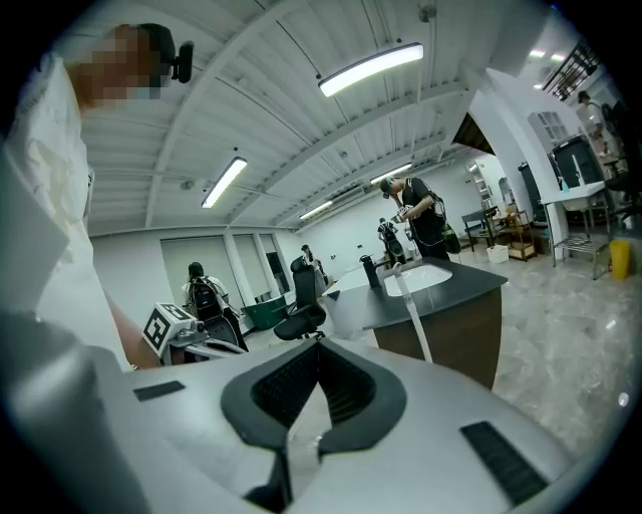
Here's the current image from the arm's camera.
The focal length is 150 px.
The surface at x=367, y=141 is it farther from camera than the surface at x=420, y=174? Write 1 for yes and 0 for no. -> 0
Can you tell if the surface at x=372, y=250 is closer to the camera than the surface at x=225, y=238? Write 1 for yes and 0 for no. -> 0
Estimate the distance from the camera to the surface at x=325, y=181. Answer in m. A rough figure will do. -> 3.5 m
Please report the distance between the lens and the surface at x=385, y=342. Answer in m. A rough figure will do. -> 0.5 m
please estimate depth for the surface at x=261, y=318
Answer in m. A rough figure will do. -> 3.1 m
